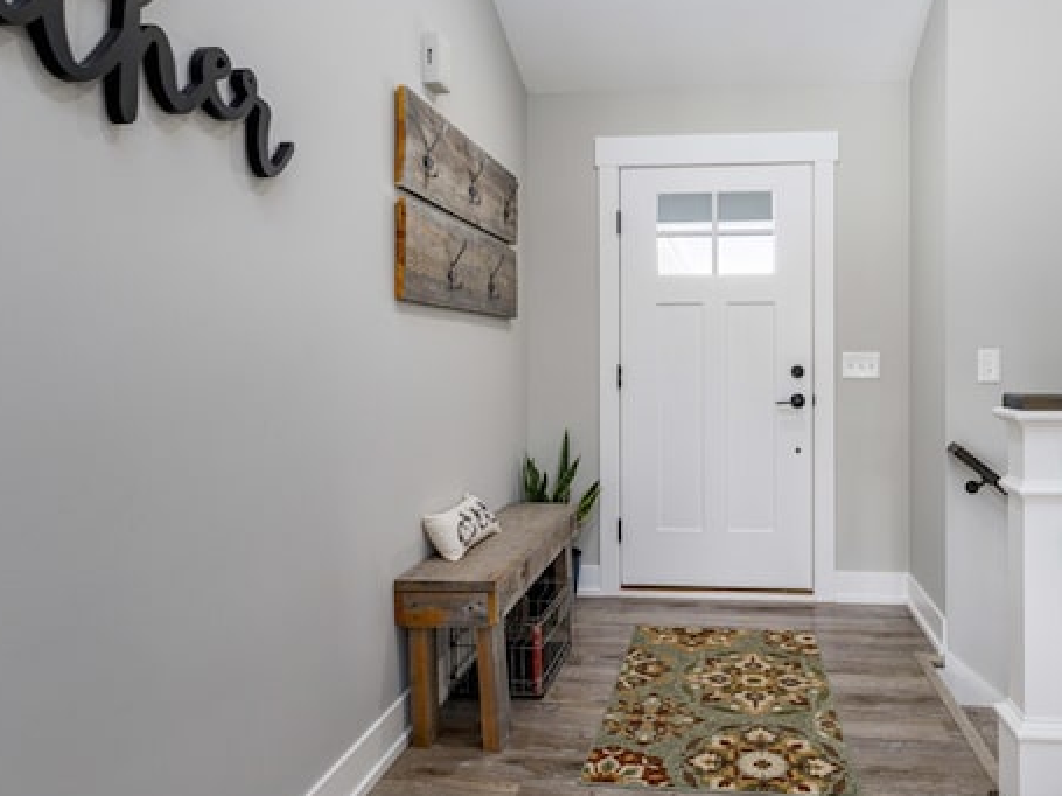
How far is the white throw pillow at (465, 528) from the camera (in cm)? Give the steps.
Edges: (430, 545), (491, 508)
Actual span ≈ 21.1 cm
Span in the image = √((491 - 430)² + (545 - 508)²) = 71 px
Focal length ≈ 930 px
Depth = focal length · actual span / span in the image = 930 · 21.1 / 71 = 276.4 cm
